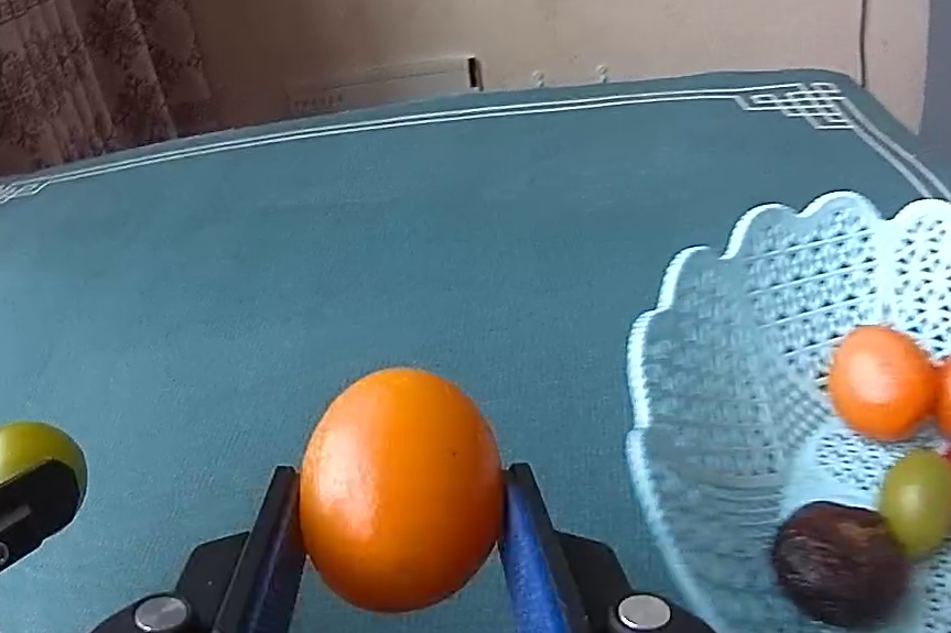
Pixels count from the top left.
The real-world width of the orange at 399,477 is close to 3.5 cm.
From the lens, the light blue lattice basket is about 18.9 cm away.
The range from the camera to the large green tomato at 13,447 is 16.3 cm.
